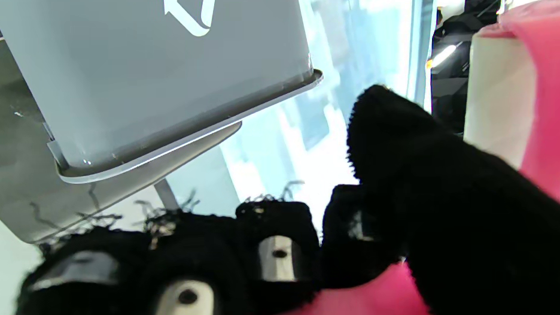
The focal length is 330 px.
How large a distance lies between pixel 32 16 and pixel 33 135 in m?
0.239

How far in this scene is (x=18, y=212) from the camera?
352mm

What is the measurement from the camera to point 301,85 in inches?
11.19

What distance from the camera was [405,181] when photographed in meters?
0.074

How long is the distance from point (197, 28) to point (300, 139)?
1.612 feet

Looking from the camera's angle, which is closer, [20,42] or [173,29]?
[20,42]

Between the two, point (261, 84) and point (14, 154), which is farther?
point (14, 154)

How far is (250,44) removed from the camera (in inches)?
9.97

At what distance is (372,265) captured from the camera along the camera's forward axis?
0.266 feet

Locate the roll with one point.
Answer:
[502,96]

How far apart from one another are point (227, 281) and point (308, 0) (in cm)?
73.8

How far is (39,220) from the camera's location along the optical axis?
0.368 meters

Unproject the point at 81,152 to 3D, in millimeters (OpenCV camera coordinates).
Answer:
(-129, -3, 209)

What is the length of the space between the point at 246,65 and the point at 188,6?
0.055 meters

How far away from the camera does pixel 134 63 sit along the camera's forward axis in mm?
208

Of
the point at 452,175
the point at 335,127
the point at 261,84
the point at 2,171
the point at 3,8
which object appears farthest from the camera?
the point at 335,127

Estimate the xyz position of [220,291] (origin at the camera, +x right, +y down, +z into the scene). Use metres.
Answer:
(-0.013, 0.029, 0.068)

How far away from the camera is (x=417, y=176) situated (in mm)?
72
